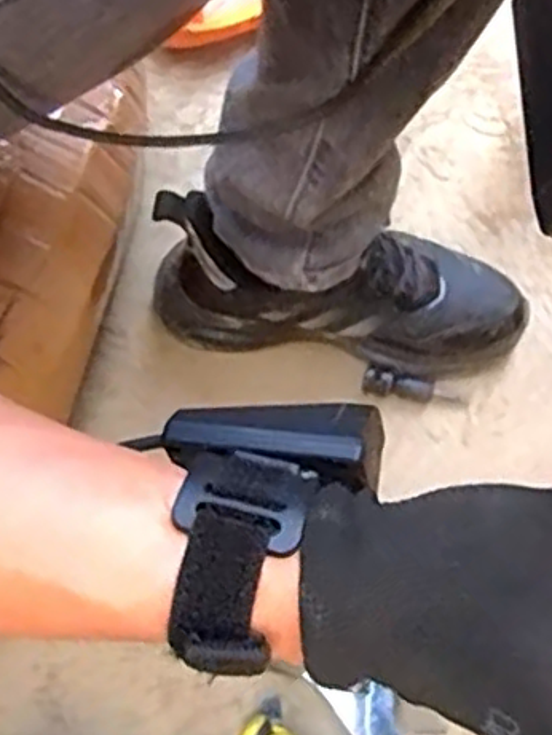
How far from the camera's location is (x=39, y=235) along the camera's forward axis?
1.699ft

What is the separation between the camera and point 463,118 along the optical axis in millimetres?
772

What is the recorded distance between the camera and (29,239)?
516mm

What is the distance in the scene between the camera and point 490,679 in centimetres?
21.4

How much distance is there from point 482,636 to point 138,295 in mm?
512

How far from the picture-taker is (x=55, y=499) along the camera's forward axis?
23.7cm

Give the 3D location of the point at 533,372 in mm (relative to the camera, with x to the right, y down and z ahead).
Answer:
(193, 4, 660)

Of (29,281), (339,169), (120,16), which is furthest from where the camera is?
(29,281)

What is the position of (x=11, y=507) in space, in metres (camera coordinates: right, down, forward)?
(-0.069, 0.037, 0.233)

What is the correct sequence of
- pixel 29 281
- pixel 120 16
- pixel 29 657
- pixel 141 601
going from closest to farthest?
1. pixel 141 601
2. pixel 120 16
3. pixel 29 281
4. pixel 29 657

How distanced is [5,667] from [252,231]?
1.053 ft

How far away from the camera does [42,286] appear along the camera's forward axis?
517 mm

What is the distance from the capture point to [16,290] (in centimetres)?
50.9

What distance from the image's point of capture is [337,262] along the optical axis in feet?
1.780

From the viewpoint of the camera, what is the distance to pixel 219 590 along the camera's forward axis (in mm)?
225

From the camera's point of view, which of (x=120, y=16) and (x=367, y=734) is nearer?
(x=120, y=16)

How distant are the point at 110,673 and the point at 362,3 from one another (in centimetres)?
42.5

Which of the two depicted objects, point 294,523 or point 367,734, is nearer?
point 294,523

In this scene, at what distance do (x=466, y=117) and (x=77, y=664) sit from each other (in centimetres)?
54.1

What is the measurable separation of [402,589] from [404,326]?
1.354 ft

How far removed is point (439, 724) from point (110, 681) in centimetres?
21.3

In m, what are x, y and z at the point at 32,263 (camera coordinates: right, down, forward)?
(-0.139, -0.058, 0.516)
